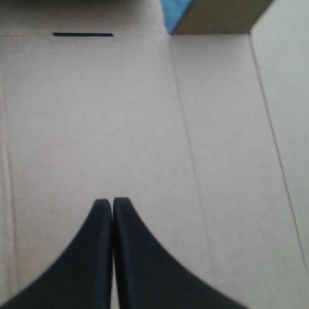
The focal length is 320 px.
Please report the distance between the fingertips and the box seen at column 99, row 116. No need to be exact. 7 in
